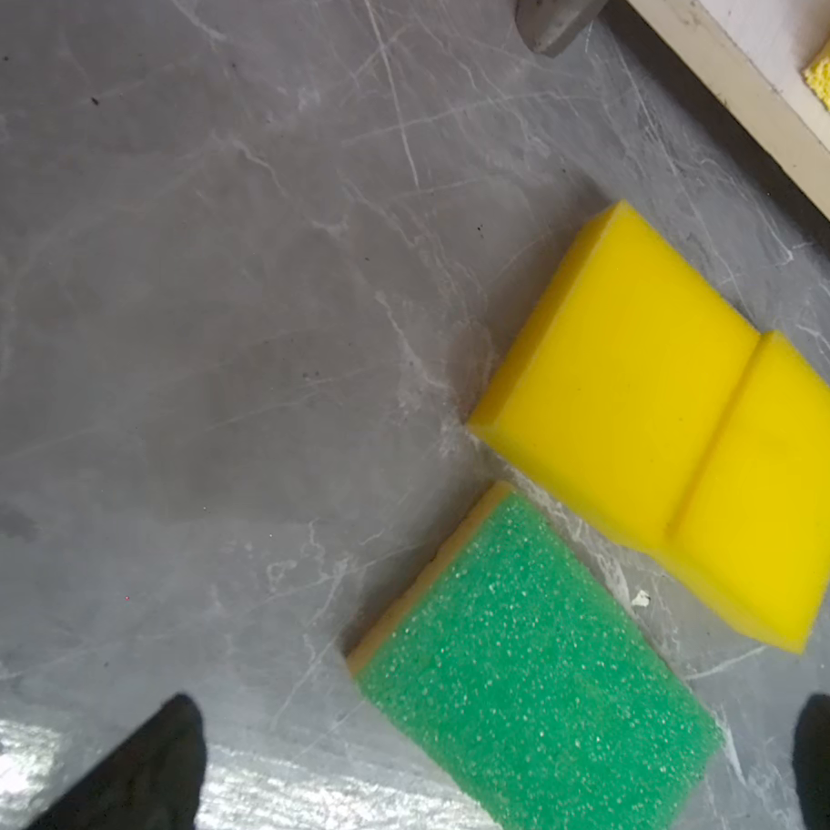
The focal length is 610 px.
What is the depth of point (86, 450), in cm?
15.8
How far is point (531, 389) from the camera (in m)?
0.185
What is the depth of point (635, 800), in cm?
19.8
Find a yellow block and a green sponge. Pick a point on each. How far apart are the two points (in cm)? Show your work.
Yellow block: at (666, 420), depth ≈ 20.4 cm
Green sponge: at (509, 665), depth ≈ 18.3 cm
Offset across the image ≈ 8.6 cm
Depth offset = 20.4 - 18.3 = 2.1 cm
Straight-line distance = sqrt(offset across the image^2 + depth offset^2) = sqrt(8.6^2 + 2.1^2) = 8.9 cm
